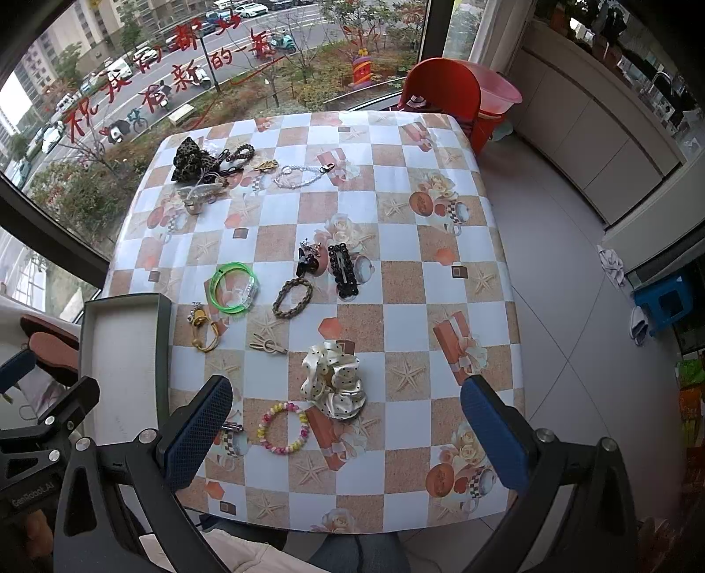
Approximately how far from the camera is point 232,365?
0.352 metres

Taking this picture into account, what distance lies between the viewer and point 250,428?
326 millimetres

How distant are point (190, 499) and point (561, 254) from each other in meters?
1.656

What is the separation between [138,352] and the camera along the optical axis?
0.347 metres

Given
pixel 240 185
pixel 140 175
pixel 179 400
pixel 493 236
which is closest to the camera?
pixel 179 400

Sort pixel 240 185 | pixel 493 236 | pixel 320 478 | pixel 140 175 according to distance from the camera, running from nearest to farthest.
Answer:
pixel 320 478, pixel 493 236, pixel 240 185, pixel 140 175

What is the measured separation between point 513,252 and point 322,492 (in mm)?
1202

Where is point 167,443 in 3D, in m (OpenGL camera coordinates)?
(-0.056, -0.045, -0.063)

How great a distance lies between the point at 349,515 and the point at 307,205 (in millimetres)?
480

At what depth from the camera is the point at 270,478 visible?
304mm

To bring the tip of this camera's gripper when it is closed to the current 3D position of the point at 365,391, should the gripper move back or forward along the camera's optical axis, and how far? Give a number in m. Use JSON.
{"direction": "forward", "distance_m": 0.213}

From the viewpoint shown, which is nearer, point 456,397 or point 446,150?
point 456,397

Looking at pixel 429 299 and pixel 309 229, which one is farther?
pixel 309 229

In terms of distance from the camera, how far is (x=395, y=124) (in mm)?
497

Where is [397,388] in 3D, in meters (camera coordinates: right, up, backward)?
(0.069, -0.116, -0.343)

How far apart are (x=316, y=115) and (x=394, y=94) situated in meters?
0.952

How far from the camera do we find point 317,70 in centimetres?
136.3

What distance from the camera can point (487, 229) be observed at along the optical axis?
40.6 cm

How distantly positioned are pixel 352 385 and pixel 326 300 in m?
0.123

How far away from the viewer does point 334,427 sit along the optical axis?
1.077 feet

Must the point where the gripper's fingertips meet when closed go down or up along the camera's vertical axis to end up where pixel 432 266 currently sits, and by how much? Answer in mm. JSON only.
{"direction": "up", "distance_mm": 88}

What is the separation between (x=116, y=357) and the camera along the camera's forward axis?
1.119ft

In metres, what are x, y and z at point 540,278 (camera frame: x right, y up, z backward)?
(0.907, 0.104, -1.020)

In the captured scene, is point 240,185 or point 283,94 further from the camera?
point 283,94

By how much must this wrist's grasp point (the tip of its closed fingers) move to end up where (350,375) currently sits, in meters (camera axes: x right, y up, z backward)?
(0.004, -0.054, -0.189)

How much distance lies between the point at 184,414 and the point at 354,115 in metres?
0.635

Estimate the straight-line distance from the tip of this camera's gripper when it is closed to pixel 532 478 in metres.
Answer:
0.096
